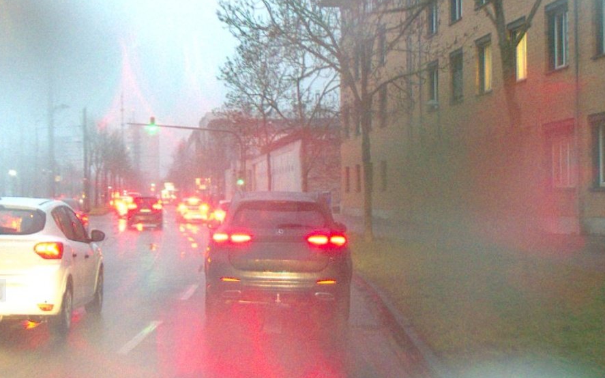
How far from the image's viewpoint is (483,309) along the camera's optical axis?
1344 centimetres

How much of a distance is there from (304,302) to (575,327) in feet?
10.4

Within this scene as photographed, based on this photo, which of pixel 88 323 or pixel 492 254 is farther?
pixel 492 254

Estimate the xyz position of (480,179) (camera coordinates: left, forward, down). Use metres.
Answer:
(-6.88, 43.19, -0.36)

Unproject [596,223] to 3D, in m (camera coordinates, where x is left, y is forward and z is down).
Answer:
(-8.23, 31.45, 0.93)

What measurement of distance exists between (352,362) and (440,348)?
2445 mm

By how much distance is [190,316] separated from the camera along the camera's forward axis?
1303cm

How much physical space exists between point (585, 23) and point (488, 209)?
10.8 meters

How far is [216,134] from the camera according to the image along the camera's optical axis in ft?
43.0

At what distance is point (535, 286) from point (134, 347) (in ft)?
23.3

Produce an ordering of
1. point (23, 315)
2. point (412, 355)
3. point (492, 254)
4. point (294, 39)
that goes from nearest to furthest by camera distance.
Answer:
1. point (23, 315)
2. point (412, 355)
3. point (492, 254)
4. point (294, 39)

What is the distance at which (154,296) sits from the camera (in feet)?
42.6

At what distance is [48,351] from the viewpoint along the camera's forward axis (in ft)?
36.3

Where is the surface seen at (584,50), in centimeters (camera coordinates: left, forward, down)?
(-810, 3224, -380)

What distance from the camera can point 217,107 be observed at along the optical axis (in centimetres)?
1312

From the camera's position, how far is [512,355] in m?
10.0

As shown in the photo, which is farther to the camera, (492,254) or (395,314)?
(492,254)

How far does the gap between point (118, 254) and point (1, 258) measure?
3.93 feet

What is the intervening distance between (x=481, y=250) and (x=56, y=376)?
620 inches

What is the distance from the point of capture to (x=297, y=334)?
515 inches

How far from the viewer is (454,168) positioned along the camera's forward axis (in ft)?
154

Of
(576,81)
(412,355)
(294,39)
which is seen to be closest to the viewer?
(412,355)

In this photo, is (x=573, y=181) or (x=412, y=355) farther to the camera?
(x=573, y=181)
